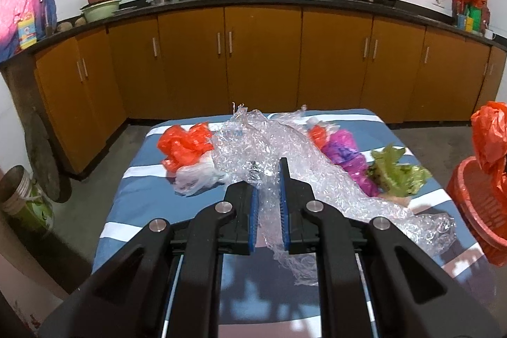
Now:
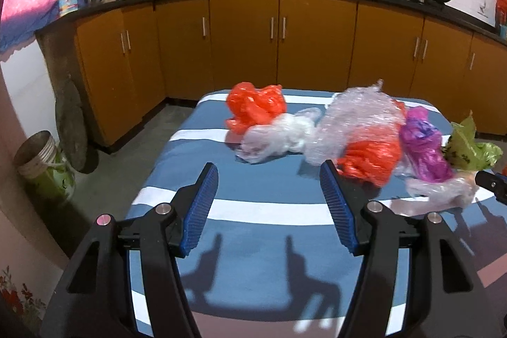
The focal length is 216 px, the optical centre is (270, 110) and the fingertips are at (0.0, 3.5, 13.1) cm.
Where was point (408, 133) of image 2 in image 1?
[329, 158]
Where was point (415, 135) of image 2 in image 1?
[336, 161]
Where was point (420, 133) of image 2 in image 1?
[340, 159]
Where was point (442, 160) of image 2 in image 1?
[366, 181]
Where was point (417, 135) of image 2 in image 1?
[337, 160]
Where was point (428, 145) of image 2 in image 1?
[349, 169]
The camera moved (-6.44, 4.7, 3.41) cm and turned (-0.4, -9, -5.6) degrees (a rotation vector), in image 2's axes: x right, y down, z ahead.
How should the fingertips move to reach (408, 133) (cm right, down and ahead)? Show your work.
In image 1: (329, 158)
Lens distortion: too large to triangulate
Depth ≈ 24.9 cm
Right of the camera ≈ 18.9 cm
Down from the camera ≈ 3.1 cm
From the fingertips = (right, down, depth) - fingertips = (18.9, 3.1, 24.9) - (0.0, 3.5, 13.1) = (18.9, -0.4, 11.8) cm
Would the fingertips close on that exact spot? no
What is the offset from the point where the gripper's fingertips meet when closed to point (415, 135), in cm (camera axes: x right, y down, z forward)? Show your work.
In image 1: (336, 161)
Lens distortion: too large to triangulate
Depth ≈ 24.0 cm
Right of the camera ≈ 19.6 cm
Down from the camera ≈ 3.3 cm
From the fingertips = (right, down, depth) - fingertips = (19.6, 3.3, 24.0) - (0.0, 3.5, 13.1) = (19.6, -0.2, 10.9) cm
Would the fingertips close on that exact spot? no
